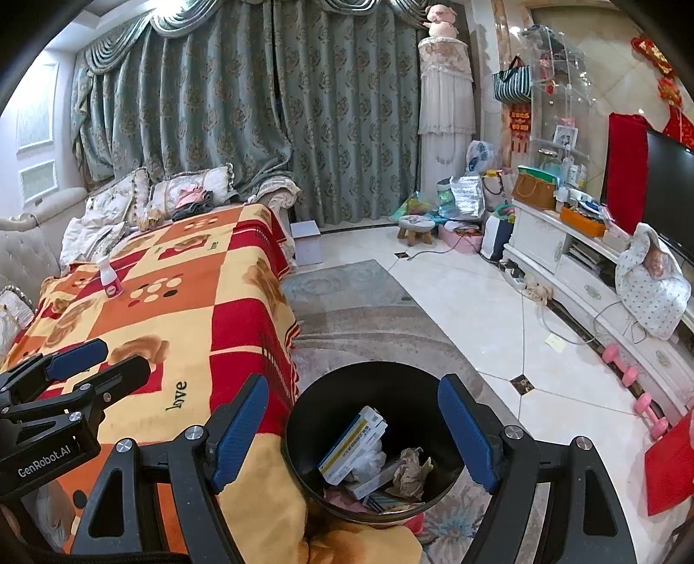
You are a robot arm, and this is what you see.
Q1. 500mm — is the yellow-and-white box at <354, 445> closer than that to the camera? Answer in JSON.
A1. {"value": true}

Q2. Need the closer of pixel <440, 160> and the bin at <304, 417> to the camera. Answer in JSON.
A2. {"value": "bin at <304, 417>"}

Q3. Identify whichever of the small stool at <417, 228> and the pale tiled floor at <469, 313> lies farther from the camera. Answer in JSON.
A3. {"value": "small stool"}

Q4. Need depth of pixel <387, 316> from the camera. In mm, please. Answer in JSON.
A4. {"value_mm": 1173}

Q5. What is the distance between the camera and the white TV cabinet at <564, 260> (mm)? Answer in JSON.
A5. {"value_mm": 1071}

Q6. Which is the more distant of pixel <122, 311> and the grey rug at <347, 304>? Answer in JSON.
A6. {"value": "grey rug at <347, 304>"}

Q7. Pixel <578, 302> — depth (mm)? Answer in JSON.
A7. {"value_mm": 996}

